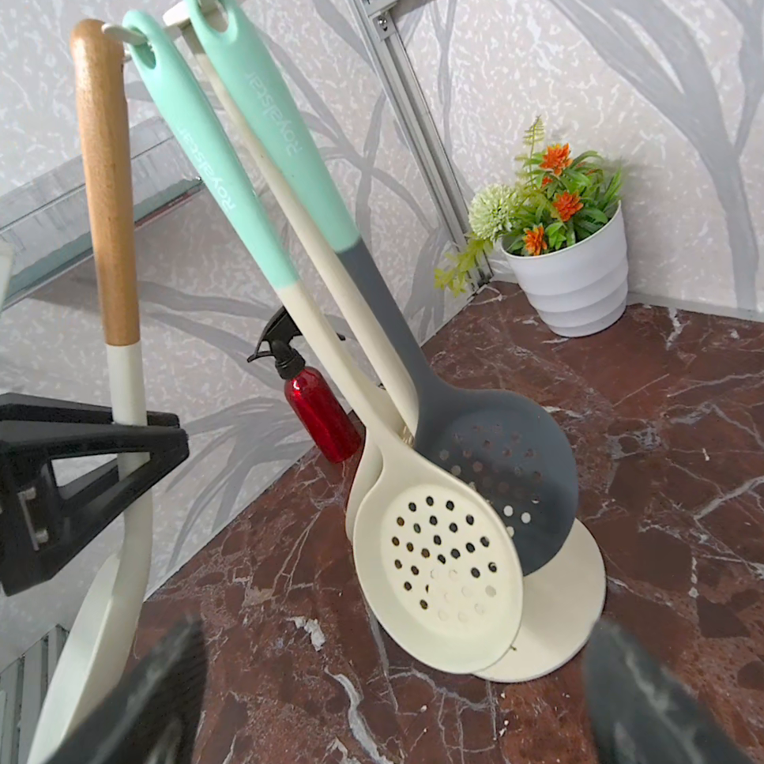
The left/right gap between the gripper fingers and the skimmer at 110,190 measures 0.118 metres to the left.
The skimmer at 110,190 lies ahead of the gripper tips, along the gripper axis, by 0.160 metres.
